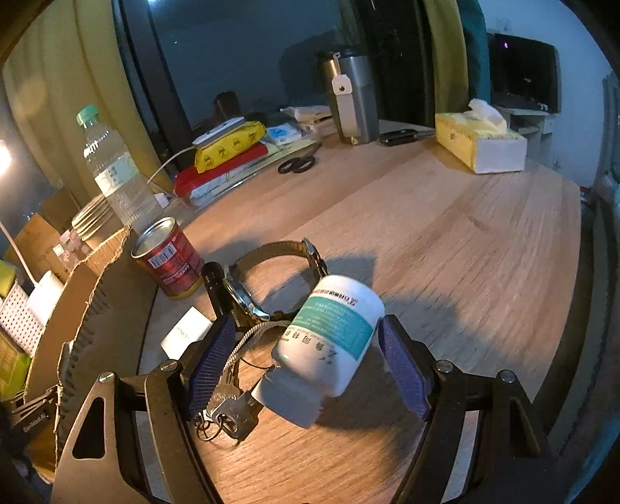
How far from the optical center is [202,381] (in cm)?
7.0

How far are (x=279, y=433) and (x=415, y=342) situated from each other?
9.0 cm

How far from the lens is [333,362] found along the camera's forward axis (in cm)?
9.2

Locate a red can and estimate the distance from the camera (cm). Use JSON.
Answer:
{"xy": [169, 260], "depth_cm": 18.5}

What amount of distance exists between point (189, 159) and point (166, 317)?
0.452 metres

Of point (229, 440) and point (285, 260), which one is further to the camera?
point (285, 260)

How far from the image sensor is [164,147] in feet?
1.543

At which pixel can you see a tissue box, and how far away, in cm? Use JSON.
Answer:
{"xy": [481, 144], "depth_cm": 19.8}

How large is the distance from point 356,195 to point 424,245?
0.105 meters

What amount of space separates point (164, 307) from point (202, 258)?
7.1 cm

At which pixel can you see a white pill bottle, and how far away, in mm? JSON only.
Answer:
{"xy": [329, 341], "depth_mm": 97}

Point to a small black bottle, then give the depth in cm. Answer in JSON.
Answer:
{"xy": [215, 283], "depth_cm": 18.5}

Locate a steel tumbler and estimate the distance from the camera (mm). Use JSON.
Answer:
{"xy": [353, 97], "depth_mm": 294}

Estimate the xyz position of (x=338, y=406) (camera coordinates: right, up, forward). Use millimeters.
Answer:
(17, -84, 111)

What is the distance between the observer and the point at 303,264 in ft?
0.653

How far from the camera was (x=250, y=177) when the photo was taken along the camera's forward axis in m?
0.378

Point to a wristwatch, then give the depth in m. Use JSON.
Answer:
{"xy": [271, 279], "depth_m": 0.197}

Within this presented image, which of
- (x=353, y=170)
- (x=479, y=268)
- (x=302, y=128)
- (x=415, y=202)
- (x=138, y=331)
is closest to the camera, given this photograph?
(x=479, y=268)

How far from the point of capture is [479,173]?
0.223 meters

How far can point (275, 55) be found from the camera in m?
0.506

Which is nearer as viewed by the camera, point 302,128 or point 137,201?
point 137,201

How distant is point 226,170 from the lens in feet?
1.257

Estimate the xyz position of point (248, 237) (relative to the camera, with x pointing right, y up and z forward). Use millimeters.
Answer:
(-63, 17, 252)
